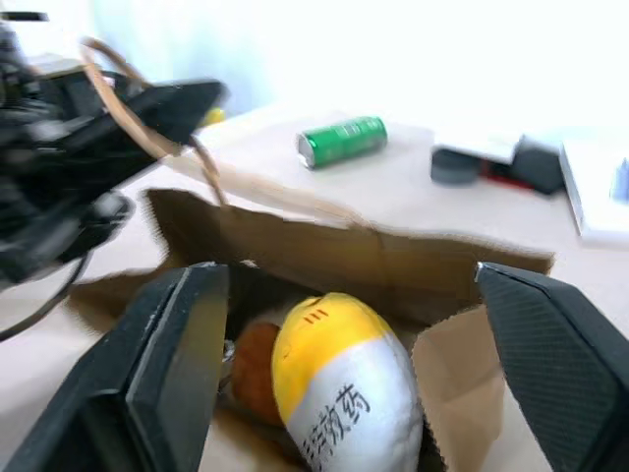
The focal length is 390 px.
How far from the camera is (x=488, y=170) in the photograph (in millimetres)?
512

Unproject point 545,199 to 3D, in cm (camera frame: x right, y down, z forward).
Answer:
(27.8, -4.7, 45.4)

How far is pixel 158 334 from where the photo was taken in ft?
0.210

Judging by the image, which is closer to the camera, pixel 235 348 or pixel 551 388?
pixel 551 388

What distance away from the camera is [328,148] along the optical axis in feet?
1.825

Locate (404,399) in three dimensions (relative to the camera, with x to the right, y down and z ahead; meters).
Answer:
(0.037, 0.064, 0.153)

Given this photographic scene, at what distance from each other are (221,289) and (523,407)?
0.072m

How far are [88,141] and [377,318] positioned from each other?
15.4 centimetres

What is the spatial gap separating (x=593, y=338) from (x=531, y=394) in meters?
0.021

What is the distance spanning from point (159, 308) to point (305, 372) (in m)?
0.121

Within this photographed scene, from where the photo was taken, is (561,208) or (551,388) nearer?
(551,388)

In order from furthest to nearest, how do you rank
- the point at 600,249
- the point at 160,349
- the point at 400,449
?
the point at 600,249, the point at 400,449, the point at 160,349

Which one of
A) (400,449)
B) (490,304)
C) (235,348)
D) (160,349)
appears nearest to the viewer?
(160,349)

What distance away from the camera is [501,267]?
0.094 metres

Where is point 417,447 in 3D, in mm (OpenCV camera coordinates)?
(42, 82, 151)

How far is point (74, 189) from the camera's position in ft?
0.554

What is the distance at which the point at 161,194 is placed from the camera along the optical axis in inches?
8.88

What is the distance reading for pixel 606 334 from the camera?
64mm

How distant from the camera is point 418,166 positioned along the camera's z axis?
563 millimetres

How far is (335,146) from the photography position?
56.2cm

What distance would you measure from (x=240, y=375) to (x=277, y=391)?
1.53 inches

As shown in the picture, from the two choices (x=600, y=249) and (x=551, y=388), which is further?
(x=600, y=249)

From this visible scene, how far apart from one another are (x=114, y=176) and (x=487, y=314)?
0.159m
